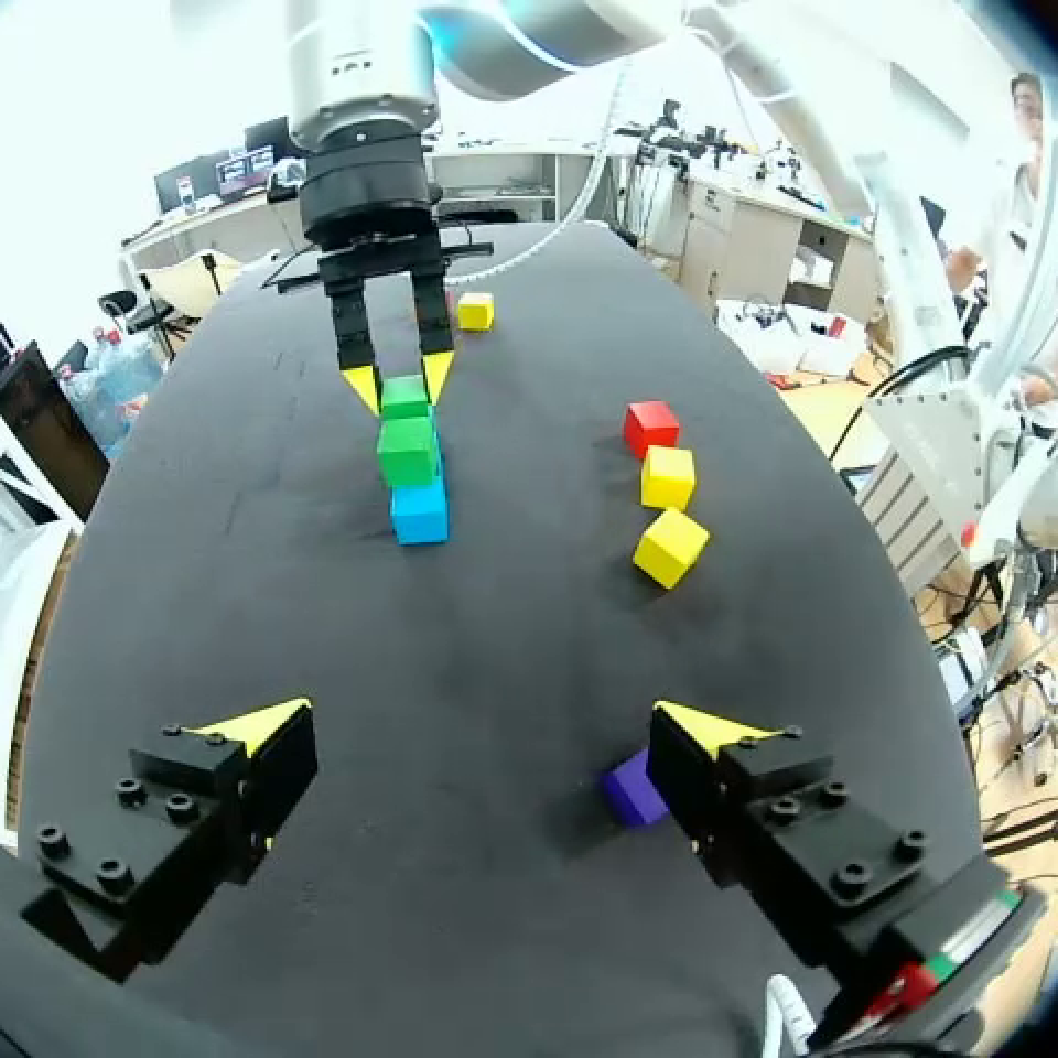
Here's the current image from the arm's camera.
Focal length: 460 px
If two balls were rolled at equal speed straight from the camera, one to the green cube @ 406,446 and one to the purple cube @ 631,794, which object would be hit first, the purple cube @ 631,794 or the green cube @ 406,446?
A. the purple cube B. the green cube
A. the purple cube

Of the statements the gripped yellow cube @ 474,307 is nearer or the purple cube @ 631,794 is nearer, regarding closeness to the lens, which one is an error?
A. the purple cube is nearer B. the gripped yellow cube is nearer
B. the gripped yellow cube is nearer

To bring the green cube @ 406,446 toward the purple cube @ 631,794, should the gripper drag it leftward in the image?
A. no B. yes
A. no

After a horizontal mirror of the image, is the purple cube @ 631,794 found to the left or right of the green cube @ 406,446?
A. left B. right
A. left

